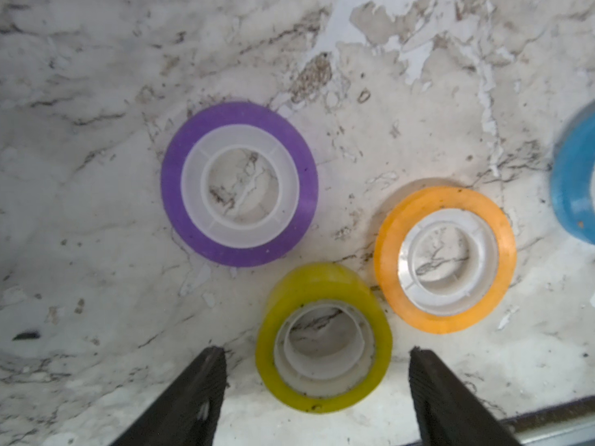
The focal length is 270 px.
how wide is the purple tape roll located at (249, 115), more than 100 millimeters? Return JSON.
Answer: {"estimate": false}
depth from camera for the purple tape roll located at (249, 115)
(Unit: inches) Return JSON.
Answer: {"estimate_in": 3.6}
